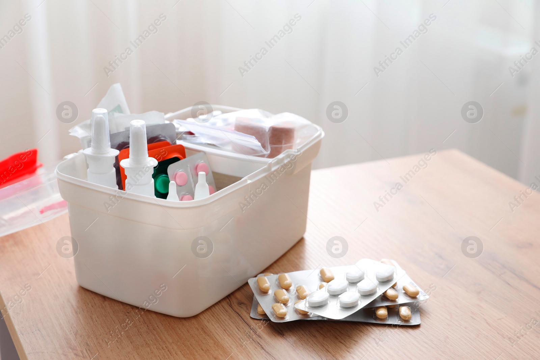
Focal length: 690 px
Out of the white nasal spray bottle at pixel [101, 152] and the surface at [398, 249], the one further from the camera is the surface at [398, 249].
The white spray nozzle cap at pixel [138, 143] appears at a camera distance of 607 millimeters.
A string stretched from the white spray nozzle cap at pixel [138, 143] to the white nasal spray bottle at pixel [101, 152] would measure 41 millimeters.
